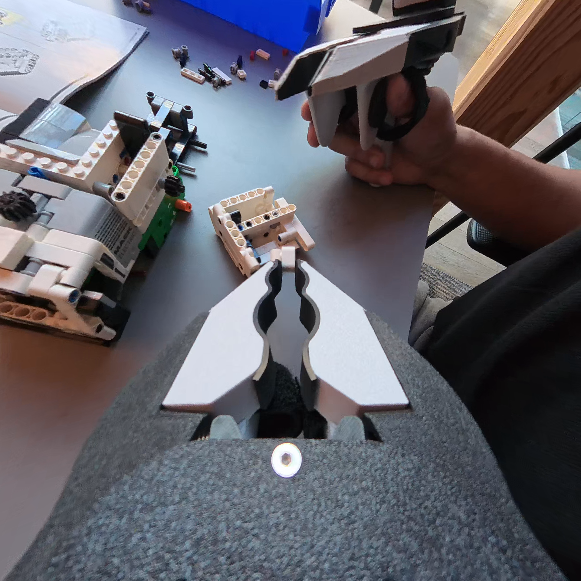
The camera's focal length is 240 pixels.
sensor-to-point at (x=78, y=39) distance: 9.8 inches
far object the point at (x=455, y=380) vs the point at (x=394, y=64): The point at (x=455, y=380)
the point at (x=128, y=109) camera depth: 9.2 inches
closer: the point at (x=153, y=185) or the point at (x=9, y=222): The point at (x=9, y=222)
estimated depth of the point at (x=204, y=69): 10.8 inches
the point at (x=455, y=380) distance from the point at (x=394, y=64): 10.3 inches
